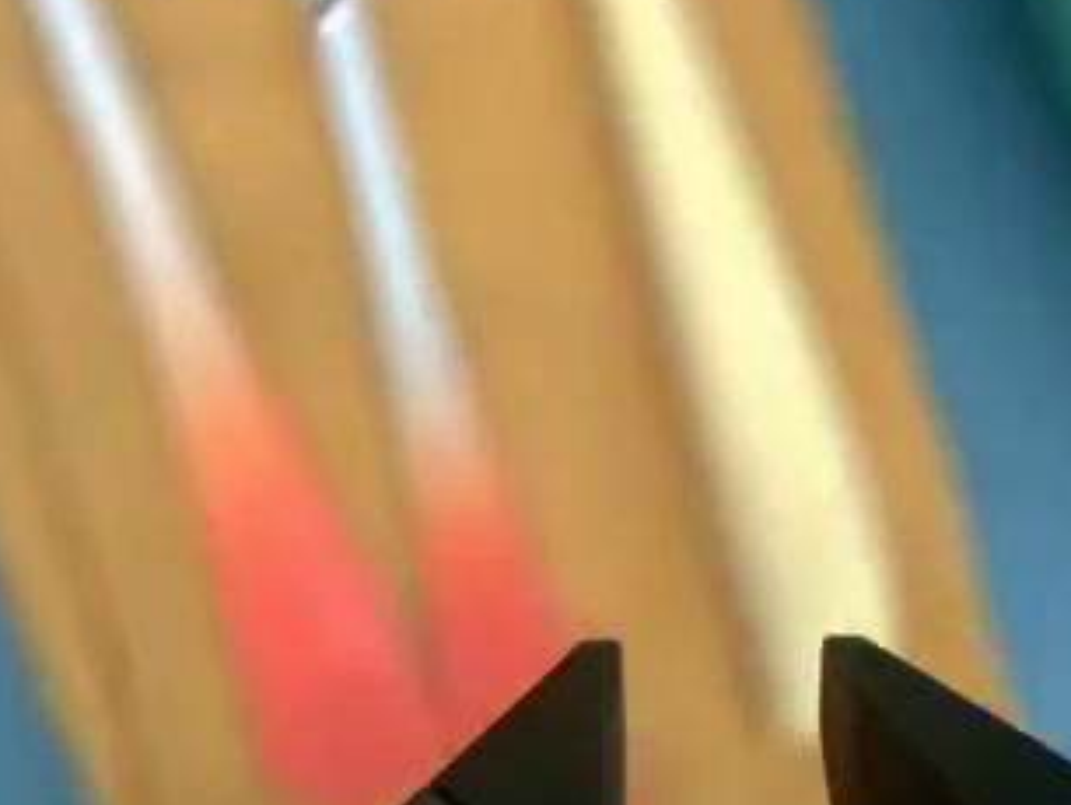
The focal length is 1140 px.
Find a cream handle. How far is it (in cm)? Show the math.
Pixel: (796, 502)
Endpoints: (673, 325), (799, 293)
Size in pixels = √((799 - 673)² + (325 - 293)²) = 130 px
Physical size ≈ 1.8 cm
Depth = focal length · physical size / size in pixels = 1140 · 1.8 / 130 = 15.8 cm
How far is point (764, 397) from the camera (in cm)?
15.2
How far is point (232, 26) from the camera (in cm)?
13.9
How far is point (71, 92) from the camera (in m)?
0.135
